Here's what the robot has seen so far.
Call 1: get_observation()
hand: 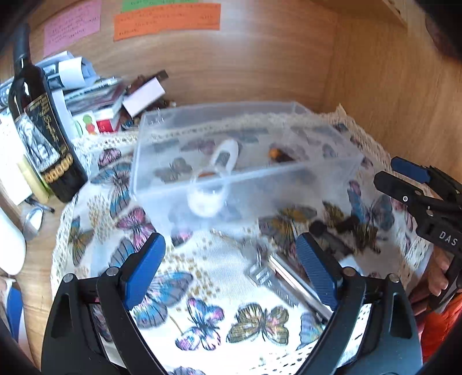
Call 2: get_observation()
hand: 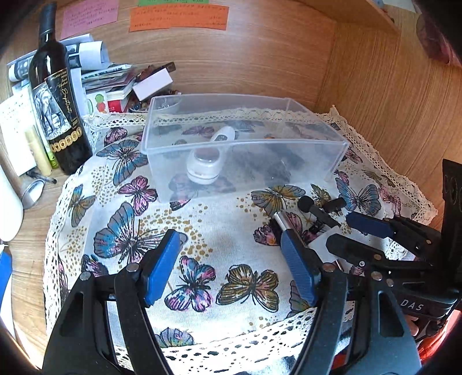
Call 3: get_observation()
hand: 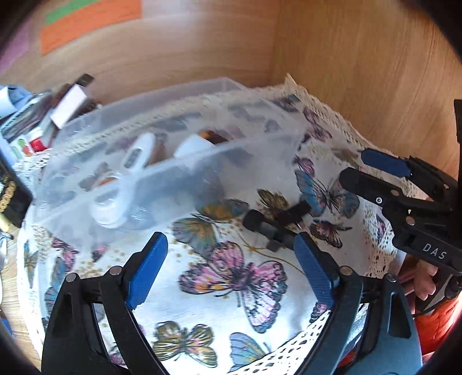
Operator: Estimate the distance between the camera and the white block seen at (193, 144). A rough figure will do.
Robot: about 0.18 metres
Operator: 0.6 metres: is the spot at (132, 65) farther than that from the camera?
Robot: no
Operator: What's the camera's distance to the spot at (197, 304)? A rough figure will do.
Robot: about 0.12 metres
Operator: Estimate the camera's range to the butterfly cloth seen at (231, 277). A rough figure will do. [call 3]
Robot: about 0.13 metres
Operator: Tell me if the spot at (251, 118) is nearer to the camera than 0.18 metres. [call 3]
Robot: no
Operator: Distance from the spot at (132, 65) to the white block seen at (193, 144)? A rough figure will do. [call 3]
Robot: about 0.25 metres
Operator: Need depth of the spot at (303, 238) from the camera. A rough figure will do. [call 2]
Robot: about 0.18 metres
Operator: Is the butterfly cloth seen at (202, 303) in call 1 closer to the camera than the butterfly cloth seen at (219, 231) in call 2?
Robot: yes
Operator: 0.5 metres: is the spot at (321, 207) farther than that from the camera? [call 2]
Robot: no
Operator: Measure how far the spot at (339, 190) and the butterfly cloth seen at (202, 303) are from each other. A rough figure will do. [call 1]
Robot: about 0.24 metres
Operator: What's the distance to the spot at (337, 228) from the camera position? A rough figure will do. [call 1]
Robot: about 0.18 metres
